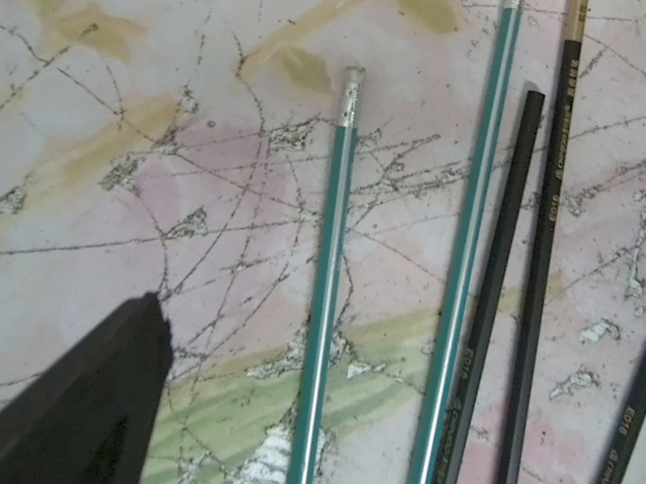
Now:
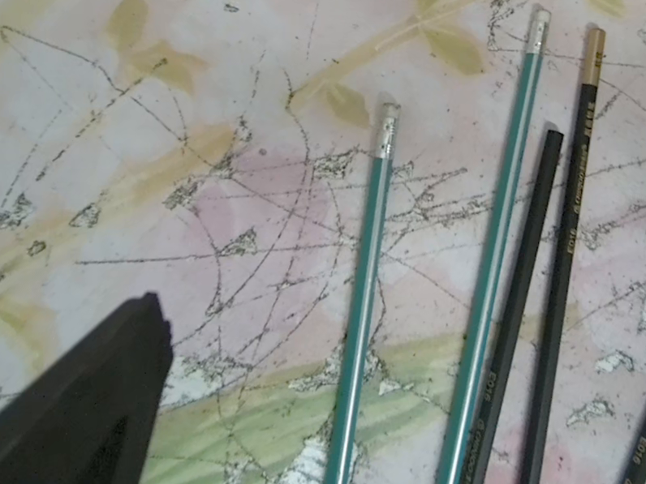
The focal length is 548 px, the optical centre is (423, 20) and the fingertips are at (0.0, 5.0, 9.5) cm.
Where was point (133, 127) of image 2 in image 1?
[60, 101]
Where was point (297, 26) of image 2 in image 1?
out of view
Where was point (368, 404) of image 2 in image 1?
[336, 389]
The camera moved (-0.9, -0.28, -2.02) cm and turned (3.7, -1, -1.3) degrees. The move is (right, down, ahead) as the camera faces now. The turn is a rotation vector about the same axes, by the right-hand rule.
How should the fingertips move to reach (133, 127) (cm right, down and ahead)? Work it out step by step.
Same point in image 1: (60, 101)
Lens distortion: small
With the camera's turn undone = (60, 101) rotated by (-3.7, 1, 1.3) degrees = (68, 128)
Parallax in x = 68 − 133 = -65 px
Pixels from centre = 68 − 423 = -355 px
Depth = (focal length × move right − pixels from centre × move ahead) ÷ parallax = (548 × (-0.9) − (-355) × (-2.02)) ÷ (-65) = (-493.2 − 717.1) ÷ (-65) = -1210.3 ÷ (-65) = 18.6 cm
Right of the camera ≈ -9.8 cm
Down from the camera ≈ 3.4 cm
Offset = (right, down, depth) − fingertips = (-9.8, 3.4, 18.6) − (0.0, 5.0, 9.5) = (-9.8, -1.6, 9.1) cm
Between the fingers? no
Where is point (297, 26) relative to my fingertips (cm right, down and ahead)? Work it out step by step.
Same point in image 1: out of view, so can't triangulate
Estimated depth ≈ 20.9 cm
Right of the camera = (x − centre x) × depth ÷ focal length = (297 − 423) × 20.9 ÷ 548 = -4.8 cm
Down from the camera = (y − centre y) × depth ÷ focal length = (26 − 20) × 20.9 ÷ 548 = 0.2 cm
Offset = (right, down, depth) − fingertips = (-4.8, 0.2, 20.9) − (0.0, 5.0, 9.5) = (-4.8, -4.8, 11.4) cm
Between the fingers? no
